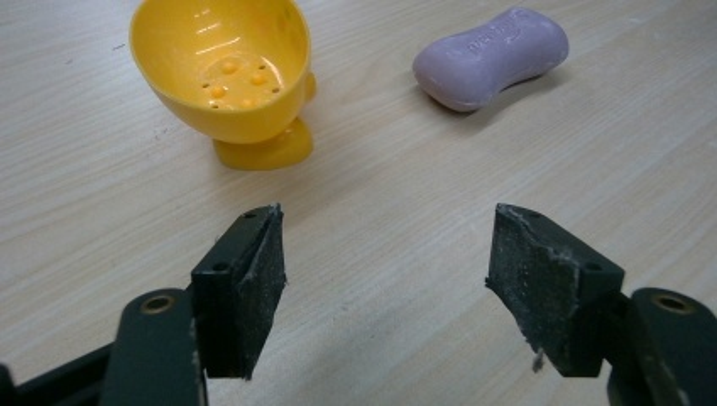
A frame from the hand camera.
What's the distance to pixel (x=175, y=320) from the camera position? approx. 2.4 in
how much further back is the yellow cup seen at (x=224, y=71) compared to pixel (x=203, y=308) approx. 4.9 in
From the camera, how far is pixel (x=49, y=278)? approx. 6.0 in
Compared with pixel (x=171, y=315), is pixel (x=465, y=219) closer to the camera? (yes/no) no
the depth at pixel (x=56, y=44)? approx. 10.4 in
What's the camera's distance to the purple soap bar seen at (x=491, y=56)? approx. 7.5 in
